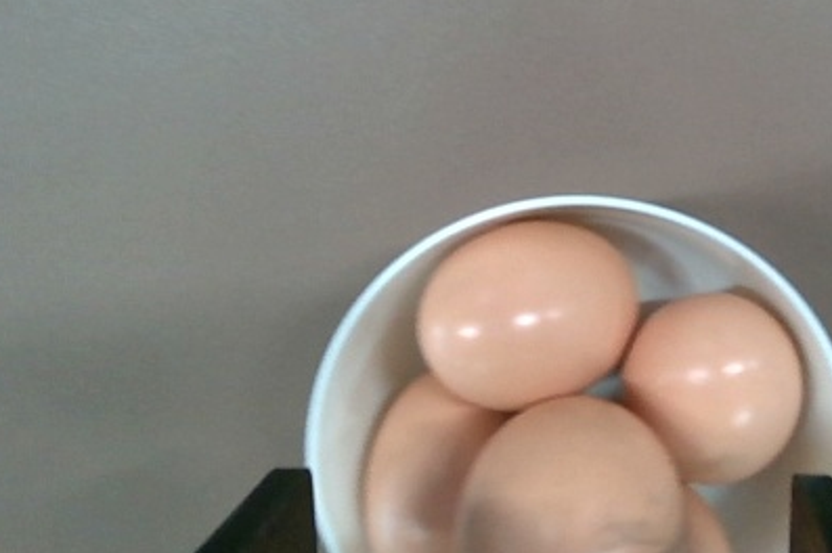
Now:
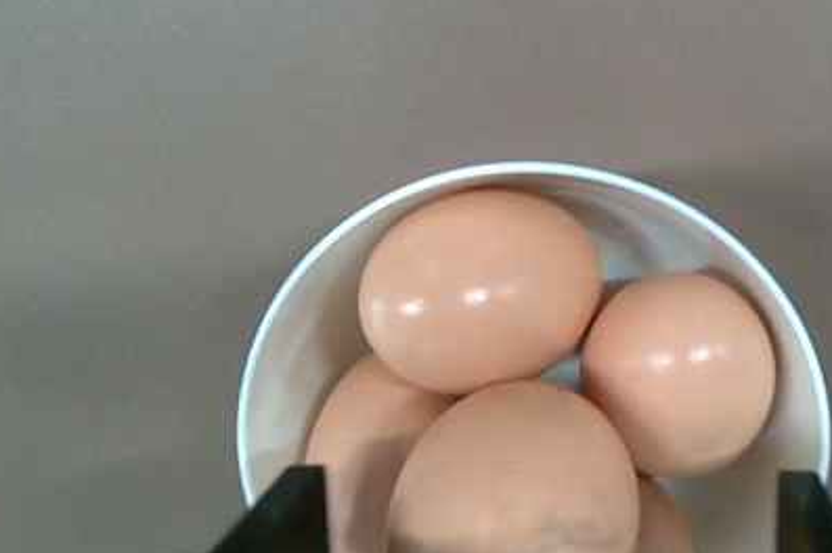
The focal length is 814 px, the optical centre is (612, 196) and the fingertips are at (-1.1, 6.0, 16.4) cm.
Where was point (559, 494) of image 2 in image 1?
[613, 498]
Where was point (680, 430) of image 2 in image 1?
[717, 438]
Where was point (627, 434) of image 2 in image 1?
[670, 443]
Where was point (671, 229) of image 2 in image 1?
[700, 252]
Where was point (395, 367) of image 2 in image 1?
[453, 387]
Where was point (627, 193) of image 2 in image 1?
[658, 220]
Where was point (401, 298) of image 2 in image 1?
[458, 323]
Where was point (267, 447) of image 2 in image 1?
[332, 463]
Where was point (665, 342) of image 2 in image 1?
[700, 357]
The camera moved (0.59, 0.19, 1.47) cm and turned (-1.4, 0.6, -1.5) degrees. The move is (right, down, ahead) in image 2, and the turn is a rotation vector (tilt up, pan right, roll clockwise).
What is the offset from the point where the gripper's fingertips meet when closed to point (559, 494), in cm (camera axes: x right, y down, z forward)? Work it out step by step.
Same point in image 1: (613, 498)
Lens distortion: small
Without the rotation = (613, 498) rotated by (1.4, -0.6, 1.5) degrees = (597, 475)
Disparity in x = 597 - 559 = 38 px
Pixels from centre = 597 - 612 = -15 px
Depth = (focal length · move right - pixels from centre · move ahead) / disparity = (814 · 0.59 - (-15) · 1.47) / 38 = (480.26 - (-22.05)) / 38 = 502.31 / 38 = 13.2 cm
Right of the camera = (x - centre x) · depth / focal length = (559 - 612) · 13.2 / 814 = -0.9 cm
Down from the camera = (y - centre y) · depth / focal length = (494 - 196) · 13.2 / 814 = 4.8 cm
From the fingertips = (right, down, depth) - fingertips = (-0.9, 4.8, 13.2) - (-1.1, 6.0, 16.4) = (0.2, -1.2, -3.2) cm
If I closed now, would that point be between the fingertips? maybe
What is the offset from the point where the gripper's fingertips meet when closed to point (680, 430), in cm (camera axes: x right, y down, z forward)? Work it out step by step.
Same point in image 1: (717, 438)
Lens distortion: small
Without the rotation = (717, 438) rotated by (1.4, -0.6, 1.5) degrees = (702, 419)
Disparity in x = 702 - 680 = 22 px
Pixels from centre = 702 - 612 = 90 px
Depth = (focal length · move right - pixels from centre · move ahead) / disparity = (814 · 0.59 - 90 · 1.47) / 22 = (480.26 - 132.3) / 22 = 347.96 / 22 = 15.8 cm
Right of the camera = (x - centre x) · depth / focal length = (680 - 612) · 15.8 / 814 = 1.3 cm
Down from the camera = (y - centre y) · depth / focal length = (430 - 196) · 15.8 / 814 = 4.5 cm
From the fingertips = (right, down, depth) - fingertips = (1.3, 4.5, 15.8) - (-1.1, 6.0, 16.4) = (2.4, -1.5, -0.6) cm
If I closed now, would that point be between the fingertips? maybe
